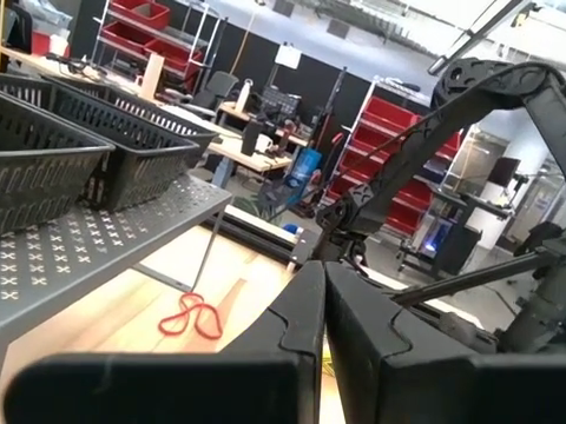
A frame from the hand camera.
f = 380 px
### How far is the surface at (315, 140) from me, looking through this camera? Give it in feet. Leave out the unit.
12.7

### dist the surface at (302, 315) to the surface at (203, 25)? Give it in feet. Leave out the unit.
15.1

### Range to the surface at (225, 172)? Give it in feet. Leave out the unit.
7.2

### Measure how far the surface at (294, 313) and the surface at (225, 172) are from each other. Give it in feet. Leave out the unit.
7.1

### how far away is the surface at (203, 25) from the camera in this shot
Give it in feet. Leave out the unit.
13.5

